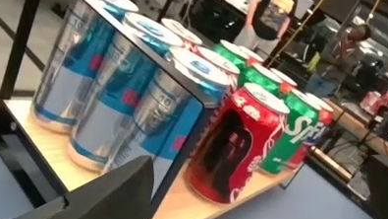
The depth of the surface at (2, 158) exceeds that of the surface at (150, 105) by 8.1 centimeters.
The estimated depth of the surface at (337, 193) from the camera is 67.4 centimeters.
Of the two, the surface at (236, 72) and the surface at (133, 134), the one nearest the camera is the surface at (133, 134).
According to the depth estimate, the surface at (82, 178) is 27.9 centimeters from the camera.
